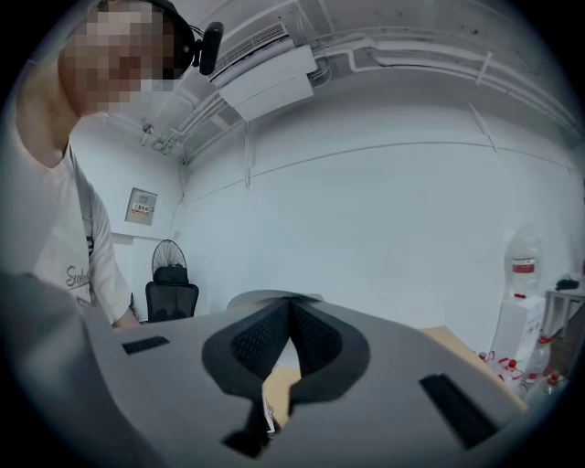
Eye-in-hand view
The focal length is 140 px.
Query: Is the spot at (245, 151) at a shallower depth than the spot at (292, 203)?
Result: No.
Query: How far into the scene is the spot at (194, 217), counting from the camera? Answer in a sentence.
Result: The spot at (194, 217) is at a depth of 189.1 cm.
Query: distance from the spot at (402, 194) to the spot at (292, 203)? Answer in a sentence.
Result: The distance separating the spot at (402, 194) and the spot at (292, 203) is roughly 86.2 cm.
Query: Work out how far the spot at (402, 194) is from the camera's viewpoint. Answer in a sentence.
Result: The camera depth at the spot at (402, 194) is 81.4 cm.
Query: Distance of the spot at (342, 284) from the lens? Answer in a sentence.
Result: The range from the camera to the spot at (342, 284) is 91.5 cm.
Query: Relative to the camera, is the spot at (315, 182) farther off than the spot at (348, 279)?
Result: Yes.
